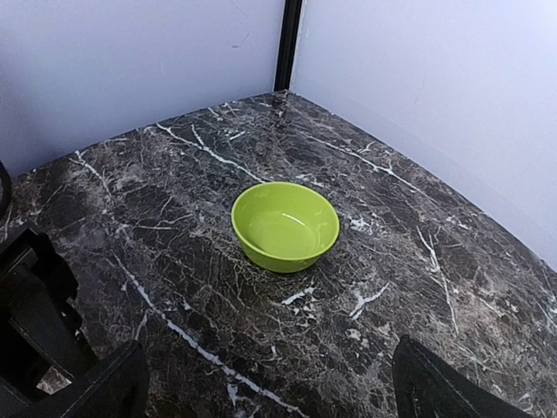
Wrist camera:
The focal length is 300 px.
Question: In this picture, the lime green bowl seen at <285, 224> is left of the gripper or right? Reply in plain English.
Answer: Pretty sure it's right.

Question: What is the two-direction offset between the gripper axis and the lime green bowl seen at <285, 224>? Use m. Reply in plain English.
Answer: Move the gripper 0.016 m right and 0.080 m down.

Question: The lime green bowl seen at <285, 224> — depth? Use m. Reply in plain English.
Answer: 0.352 m.

